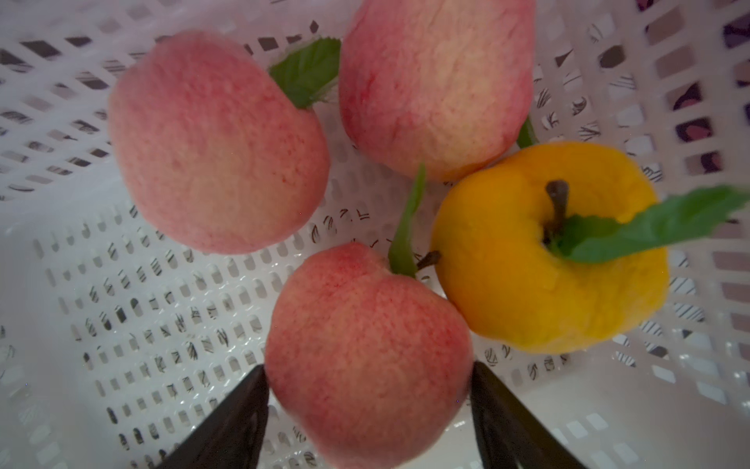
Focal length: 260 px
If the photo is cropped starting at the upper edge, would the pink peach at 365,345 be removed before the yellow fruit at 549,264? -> No
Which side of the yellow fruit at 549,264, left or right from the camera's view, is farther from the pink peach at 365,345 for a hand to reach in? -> Right
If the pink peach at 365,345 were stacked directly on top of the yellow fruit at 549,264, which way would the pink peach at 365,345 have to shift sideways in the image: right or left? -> Right
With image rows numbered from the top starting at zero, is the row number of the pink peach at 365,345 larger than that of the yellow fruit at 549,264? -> Yes
